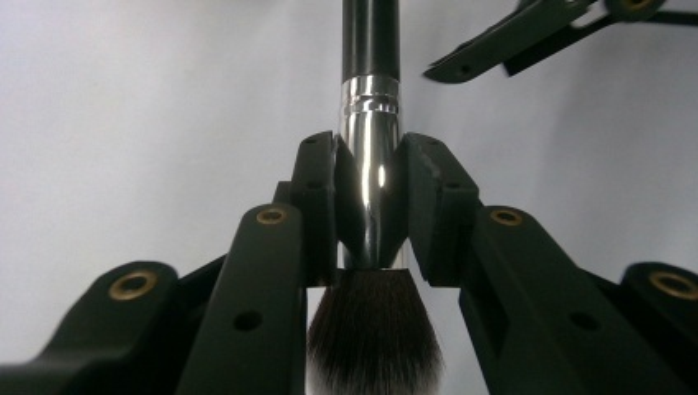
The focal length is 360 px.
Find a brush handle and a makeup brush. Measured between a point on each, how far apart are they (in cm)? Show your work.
Brush handle: at (371, 20), depth ≈ 9.1 cm
Makeup brush: at (374, 353), depth ≈ 7.2 cm
Offset across the image ≈ 7.7 cm
Depth offset = 9.1 - 7.2 = 1.9 cm
Straight-line distance = sqrt(offset across the image^2 + depth offset^2) = sqrt(7.7^2 + 1.9^2) = 7.9 cm
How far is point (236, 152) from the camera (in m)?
0.184
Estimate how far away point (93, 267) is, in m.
0.181
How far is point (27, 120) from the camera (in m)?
0.200
